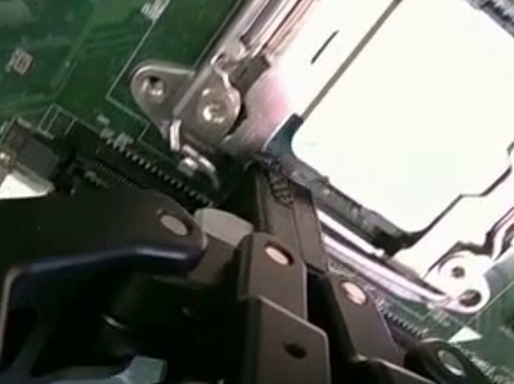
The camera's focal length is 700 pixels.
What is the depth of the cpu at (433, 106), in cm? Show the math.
True size ≈ 4.4 cm
Opposite edges: (357, 200), (500, 27)
Size in the image = √((500 − 357)² + (200 − 27)²) = 224 px
Depth = focal length × true size / size in the image = 700 × 4.4 / 224 = 13.8 cm
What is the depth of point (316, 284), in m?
0.129
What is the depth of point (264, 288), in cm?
11.1
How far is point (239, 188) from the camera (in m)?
0.153
